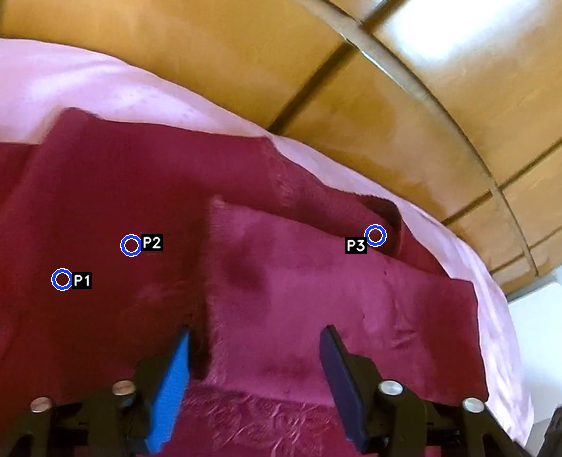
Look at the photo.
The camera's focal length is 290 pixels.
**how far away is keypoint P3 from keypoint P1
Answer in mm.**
234 millimetres

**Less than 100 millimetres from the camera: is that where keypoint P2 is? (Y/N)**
N

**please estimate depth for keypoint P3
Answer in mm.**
252 millimetres

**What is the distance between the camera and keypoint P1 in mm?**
99 millimetres

